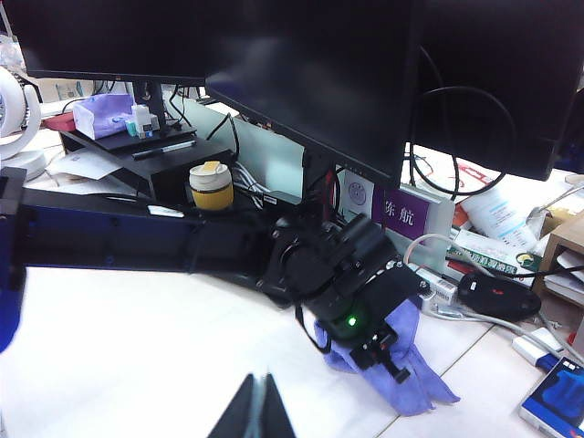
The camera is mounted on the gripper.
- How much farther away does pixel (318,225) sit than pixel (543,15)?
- 225 mm
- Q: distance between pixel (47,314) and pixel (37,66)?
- 604 mm
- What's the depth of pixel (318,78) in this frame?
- 495 mm
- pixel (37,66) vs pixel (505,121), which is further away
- Pixel (37,66)
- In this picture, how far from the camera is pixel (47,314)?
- 656 mm
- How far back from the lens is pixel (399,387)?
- 486 mm
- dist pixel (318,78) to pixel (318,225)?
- 308 mm
